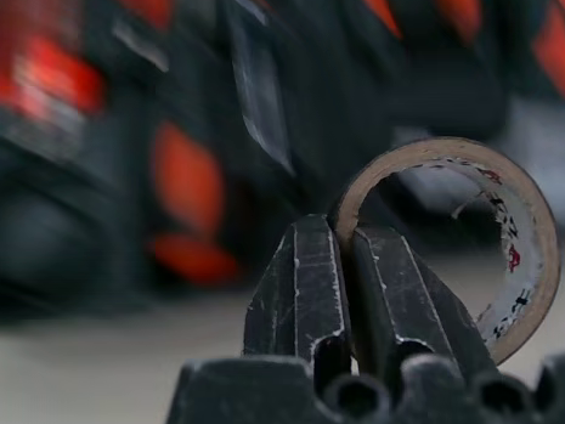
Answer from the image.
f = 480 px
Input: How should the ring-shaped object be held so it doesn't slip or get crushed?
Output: Pinch its wall firmly but gently
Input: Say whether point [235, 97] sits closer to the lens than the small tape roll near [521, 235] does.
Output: No.
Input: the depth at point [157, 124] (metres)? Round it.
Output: 0.17 m.
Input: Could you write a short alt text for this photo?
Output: A black robotic gripper pinches a roll of tape in front of a blurry background of black and orange-red objects.
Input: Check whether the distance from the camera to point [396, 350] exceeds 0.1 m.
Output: No.
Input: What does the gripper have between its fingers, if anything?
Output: The edge of a tape roll
